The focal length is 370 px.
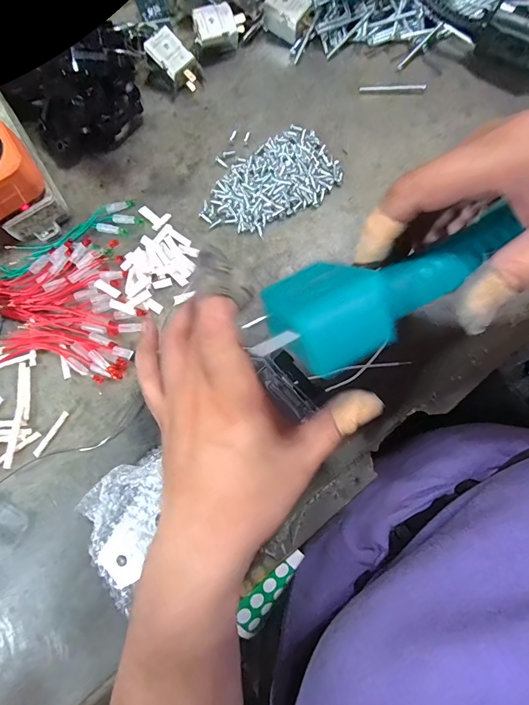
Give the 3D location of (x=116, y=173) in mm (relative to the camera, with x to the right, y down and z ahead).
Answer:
(-140, -169, 345)

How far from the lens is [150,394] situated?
0.721ft

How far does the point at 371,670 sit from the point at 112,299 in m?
0.294

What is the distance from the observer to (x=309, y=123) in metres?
0.348

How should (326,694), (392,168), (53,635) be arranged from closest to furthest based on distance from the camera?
(326,694) → (53,635) → (392,168)

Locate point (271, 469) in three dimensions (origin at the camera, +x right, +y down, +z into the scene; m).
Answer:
(0.004, 0.060, 0.187)

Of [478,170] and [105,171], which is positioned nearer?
[478,170]

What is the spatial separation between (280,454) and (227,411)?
36 mm

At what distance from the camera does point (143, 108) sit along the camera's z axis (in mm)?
357

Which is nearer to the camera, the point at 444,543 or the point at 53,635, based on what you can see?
the point at 444,543

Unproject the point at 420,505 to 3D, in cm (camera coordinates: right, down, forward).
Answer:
(12.4, 12.1, 29.0)

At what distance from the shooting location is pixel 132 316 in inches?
11.99

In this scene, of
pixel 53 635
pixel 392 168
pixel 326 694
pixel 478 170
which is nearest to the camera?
pixel 478 170

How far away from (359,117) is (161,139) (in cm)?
18.9

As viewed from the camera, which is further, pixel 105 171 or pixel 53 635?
pixel 105 171

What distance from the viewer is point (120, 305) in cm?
30.4

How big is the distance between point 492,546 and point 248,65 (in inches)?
17.49

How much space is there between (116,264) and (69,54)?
0.201 meters

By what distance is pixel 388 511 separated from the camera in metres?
0.293

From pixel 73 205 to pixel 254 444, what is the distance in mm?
292

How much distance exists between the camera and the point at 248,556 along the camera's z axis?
0.603 ft

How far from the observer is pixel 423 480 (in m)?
0.301

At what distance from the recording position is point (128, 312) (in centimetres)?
30.3
